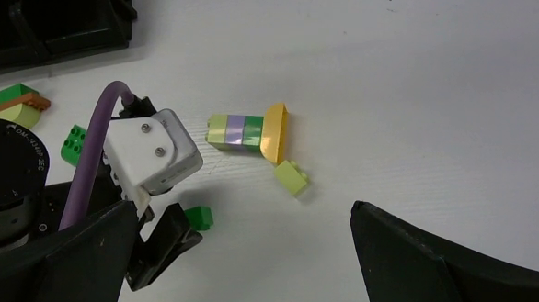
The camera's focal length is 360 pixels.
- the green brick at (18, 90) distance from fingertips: 43.5 centimetres
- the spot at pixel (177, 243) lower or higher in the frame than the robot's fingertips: lower
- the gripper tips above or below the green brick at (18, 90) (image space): below
